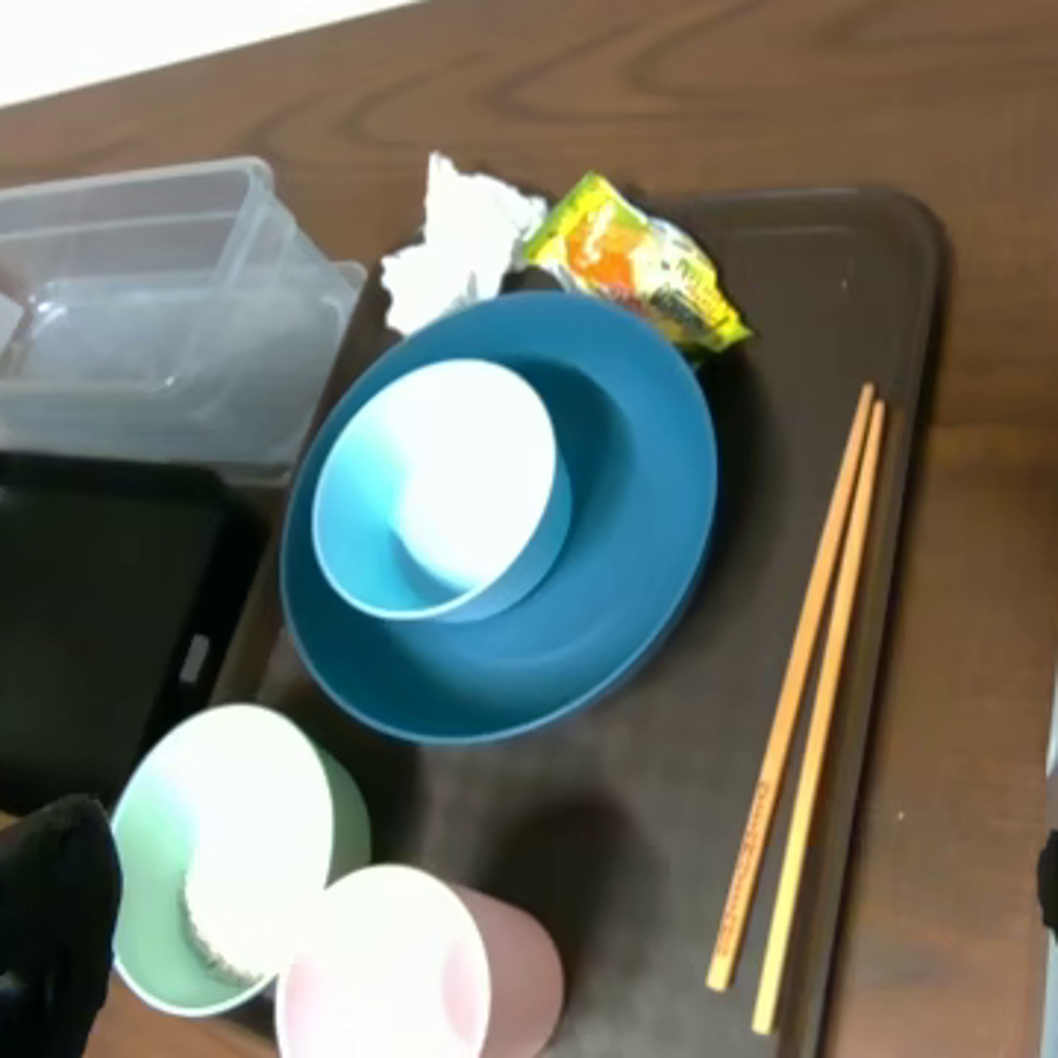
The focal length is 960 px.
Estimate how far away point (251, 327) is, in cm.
46.1
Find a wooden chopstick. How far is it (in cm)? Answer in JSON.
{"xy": [736, 912], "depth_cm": 33.4}
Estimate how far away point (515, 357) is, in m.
0.439
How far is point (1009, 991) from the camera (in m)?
0.298
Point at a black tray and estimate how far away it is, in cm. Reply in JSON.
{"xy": [30, 645], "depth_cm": 54.7}
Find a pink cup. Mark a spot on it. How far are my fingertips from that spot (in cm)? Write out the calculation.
Where the fingertips would meet: at (565, 875), depth: about 9.5 cm
Pink cup: at (421, 974), depth: about 29.9 cm
Ahead = object depth - fingertip depth = 29.9 - 9.5 = 20.4 cm
Right of the fingertips: about -4.6 cm
Down from the fingertips: about 10.7 cm
Total distance = sqrt(ahead^2 + right^2 + down^2) = sqrt(20.4^2 + (-4.6)^2 + 10.7^2) = 23.5 cm
